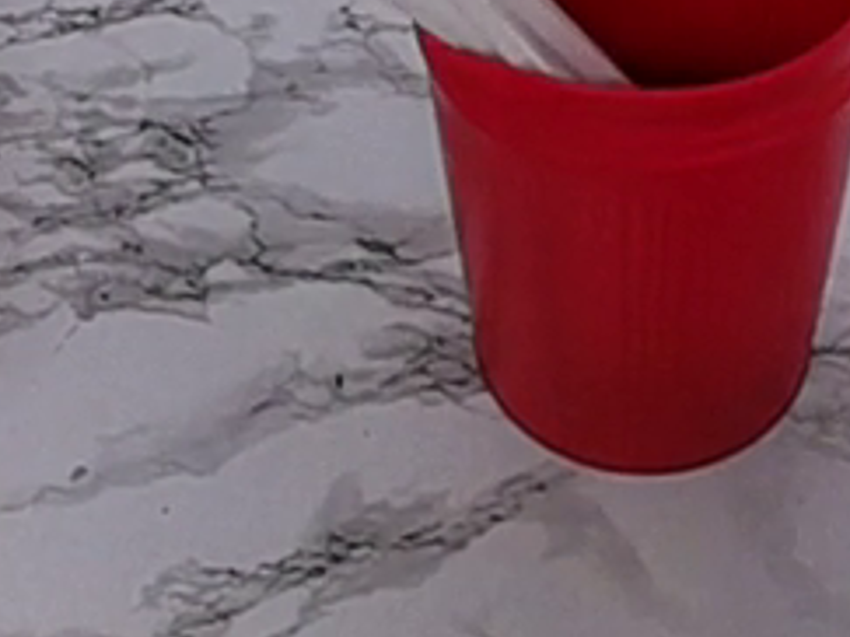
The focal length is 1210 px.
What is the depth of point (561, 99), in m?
0.227
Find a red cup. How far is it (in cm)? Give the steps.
Position in the image: (648, 232)
Edges: (439, 109), (848, 165)
Apparent size = √((848 - 439)² + (165 - 109)²) = 413 px
Real size ≈ 9.1 cm
Depth = focal length · real size / apparent size = 1210 · 9.1 / 413 = 26.7 cm
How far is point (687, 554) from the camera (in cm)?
33.4
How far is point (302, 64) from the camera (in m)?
0.451
